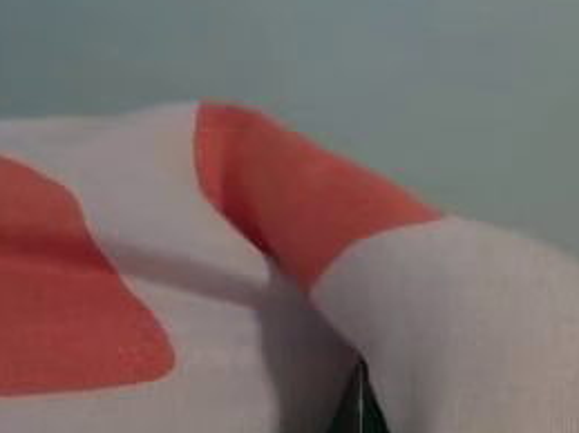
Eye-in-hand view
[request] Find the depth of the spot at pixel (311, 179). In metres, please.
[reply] Around 0.116 metres
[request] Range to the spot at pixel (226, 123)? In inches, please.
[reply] Around 5.5 inches
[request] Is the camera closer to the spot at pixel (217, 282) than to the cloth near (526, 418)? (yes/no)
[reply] No
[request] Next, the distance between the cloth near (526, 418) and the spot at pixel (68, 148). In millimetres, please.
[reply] Around 83 millimetres
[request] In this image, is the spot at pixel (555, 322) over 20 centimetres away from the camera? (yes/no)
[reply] No
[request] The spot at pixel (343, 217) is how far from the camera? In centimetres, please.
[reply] Around 10.5 centimetres
